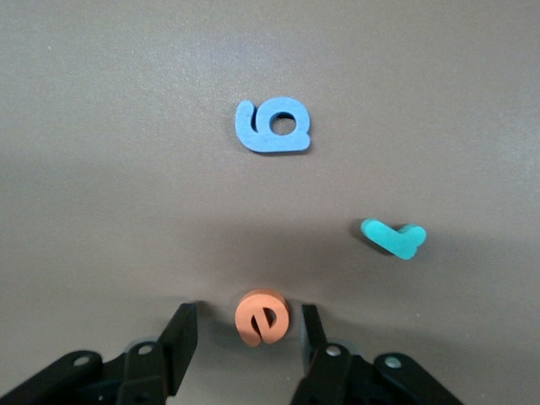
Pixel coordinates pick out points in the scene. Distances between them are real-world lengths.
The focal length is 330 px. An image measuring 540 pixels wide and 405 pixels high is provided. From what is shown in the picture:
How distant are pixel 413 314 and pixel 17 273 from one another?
0.198 meters

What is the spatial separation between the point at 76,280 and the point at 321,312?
0.124 m

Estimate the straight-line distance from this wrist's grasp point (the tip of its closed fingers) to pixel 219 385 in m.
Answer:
0.036

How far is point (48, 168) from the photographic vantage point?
158mm

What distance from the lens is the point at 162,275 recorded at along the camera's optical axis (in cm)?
16.1

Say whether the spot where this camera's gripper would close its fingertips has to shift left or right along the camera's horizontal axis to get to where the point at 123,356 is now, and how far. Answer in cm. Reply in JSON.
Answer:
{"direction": "left", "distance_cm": 4.6}

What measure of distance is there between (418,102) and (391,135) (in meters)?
0.019

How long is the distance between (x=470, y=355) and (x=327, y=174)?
113 millimetres

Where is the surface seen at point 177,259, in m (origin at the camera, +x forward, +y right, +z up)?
(0.159, -0.046, -0.027)

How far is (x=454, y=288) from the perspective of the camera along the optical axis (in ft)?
0.507

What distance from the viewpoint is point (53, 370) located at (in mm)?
103

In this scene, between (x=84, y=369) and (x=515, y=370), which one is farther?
(x=515, y=370)

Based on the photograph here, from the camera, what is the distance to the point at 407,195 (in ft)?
0.496

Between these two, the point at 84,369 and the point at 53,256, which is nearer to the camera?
the point at 84,369

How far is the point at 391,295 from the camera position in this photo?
156mm

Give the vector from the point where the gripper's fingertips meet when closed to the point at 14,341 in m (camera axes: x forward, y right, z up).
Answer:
(0.004, -0.123, -0.012)

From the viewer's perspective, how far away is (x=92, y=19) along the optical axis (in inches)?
5.91

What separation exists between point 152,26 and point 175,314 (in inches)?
5.17

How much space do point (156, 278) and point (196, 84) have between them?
0.095 metres

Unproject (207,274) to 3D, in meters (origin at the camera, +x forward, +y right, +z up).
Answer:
(0.160, -0.032, -0.035)

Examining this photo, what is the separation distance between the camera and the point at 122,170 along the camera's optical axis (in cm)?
15.6

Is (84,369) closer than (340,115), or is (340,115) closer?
(84,369)

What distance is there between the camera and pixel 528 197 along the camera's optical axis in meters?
0.149

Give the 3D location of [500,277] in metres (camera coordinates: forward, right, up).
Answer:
(0.153, 0.108, -0.035)

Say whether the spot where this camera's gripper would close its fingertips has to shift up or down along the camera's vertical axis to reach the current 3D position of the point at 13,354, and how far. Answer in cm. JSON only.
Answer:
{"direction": "down", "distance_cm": 1.9}
